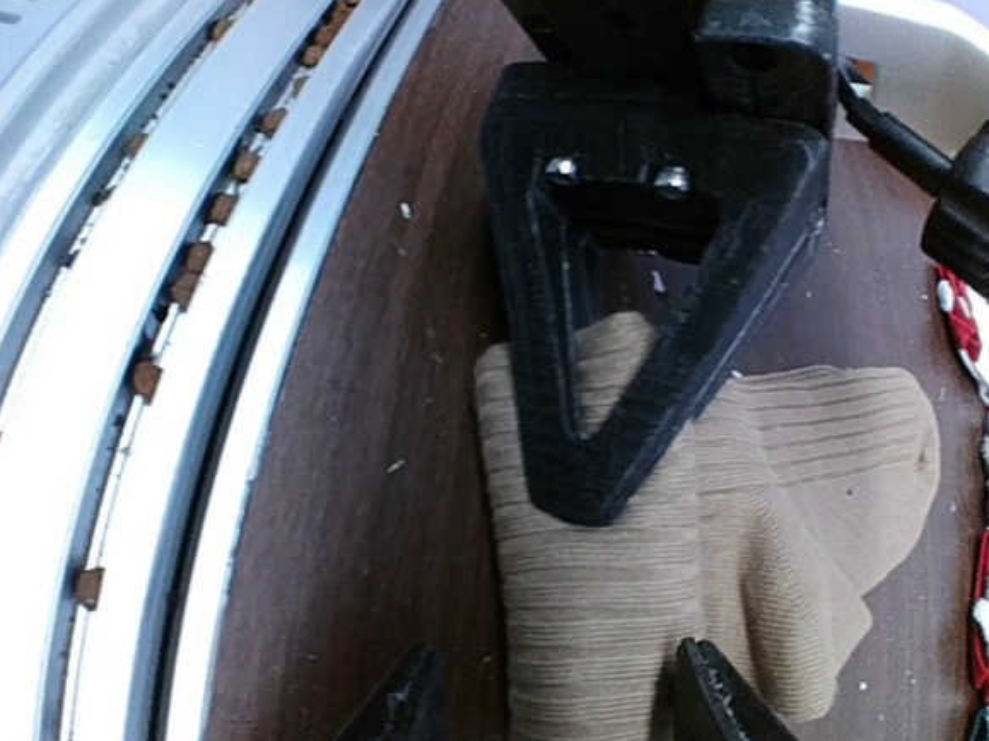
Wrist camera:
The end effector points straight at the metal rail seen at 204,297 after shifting 7.5 centimeters to the left and 5.7 centimeters up.
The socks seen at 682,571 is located 2.9 centimeters from the end effector's fingertips.
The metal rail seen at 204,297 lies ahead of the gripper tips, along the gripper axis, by 4.1 centimeters.
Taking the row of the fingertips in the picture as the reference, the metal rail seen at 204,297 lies above it.
